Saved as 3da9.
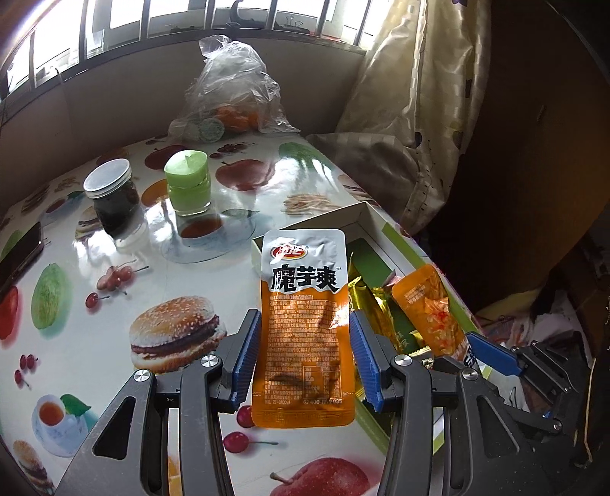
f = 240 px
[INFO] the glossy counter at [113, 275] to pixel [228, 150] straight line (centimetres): 27.2
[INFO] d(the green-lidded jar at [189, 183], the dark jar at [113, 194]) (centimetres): 10.6
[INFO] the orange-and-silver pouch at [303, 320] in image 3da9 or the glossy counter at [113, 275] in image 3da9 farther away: glossy counter
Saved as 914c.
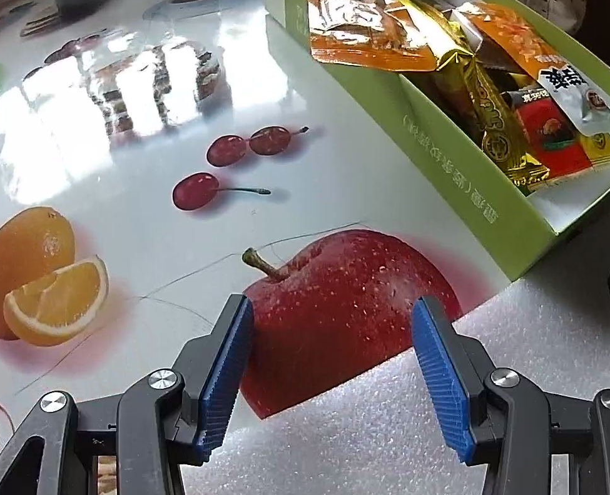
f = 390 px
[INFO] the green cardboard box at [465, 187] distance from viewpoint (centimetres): 13.8
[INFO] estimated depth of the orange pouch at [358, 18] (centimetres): 15.4
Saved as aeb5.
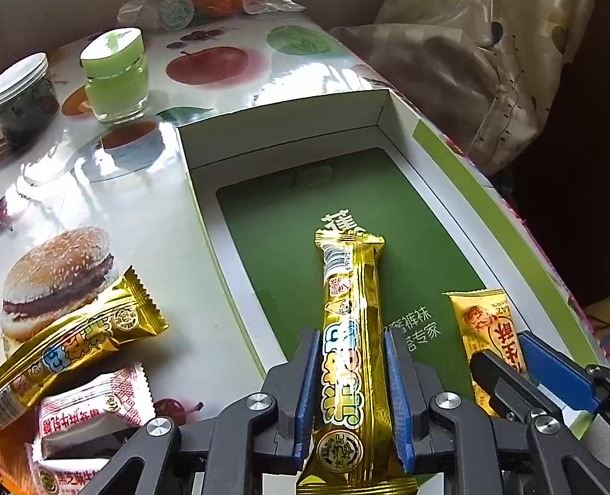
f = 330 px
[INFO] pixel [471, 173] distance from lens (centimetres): 17.0
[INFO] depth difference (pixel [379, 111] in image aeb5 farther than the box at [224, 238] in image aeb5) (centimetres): 4.8
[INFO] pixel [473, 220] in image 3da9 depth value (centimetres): 71.1
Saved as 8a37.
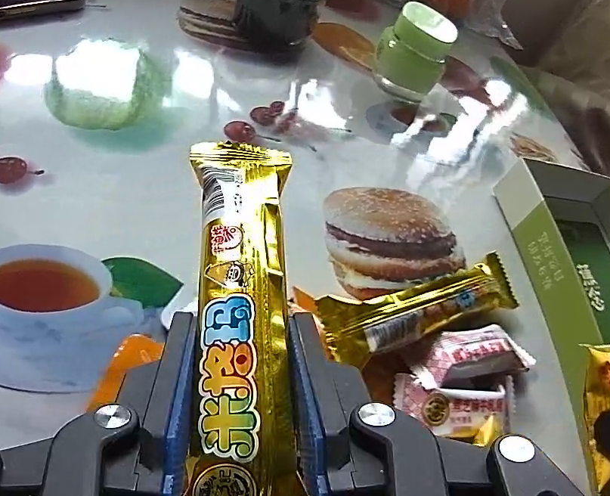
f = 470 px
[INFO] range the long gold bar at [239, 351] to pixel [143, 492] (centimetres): 4.2
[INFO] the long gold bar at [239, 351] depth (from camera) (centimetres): 10.3
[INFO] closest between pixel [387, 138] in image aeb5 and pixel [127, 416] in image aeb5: pixel [127, 416] in image aeb5
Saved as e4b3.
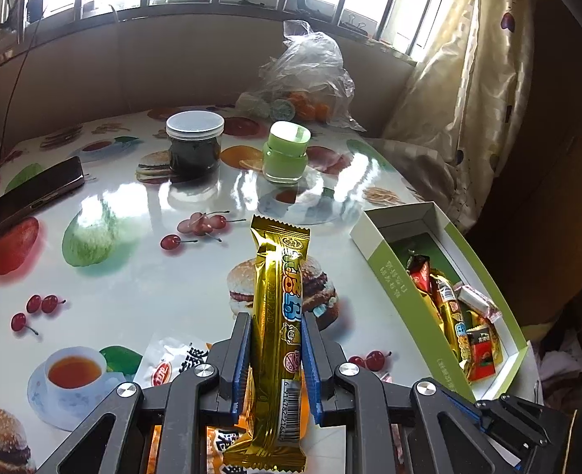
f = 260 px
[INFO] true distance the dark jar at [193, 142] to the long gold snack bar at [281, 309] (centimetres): 22.9
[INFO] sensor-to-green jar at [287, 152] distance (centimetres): 28.1
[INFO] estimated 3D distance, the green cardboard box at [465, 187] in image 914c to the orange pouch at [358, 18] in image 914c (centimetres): 9.3
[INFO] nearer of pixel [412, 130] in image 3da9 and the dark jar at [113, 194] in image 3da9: dark jar at [113, 194] in image 3da9
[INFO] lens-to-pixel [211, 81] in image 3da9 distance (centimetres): 28.2
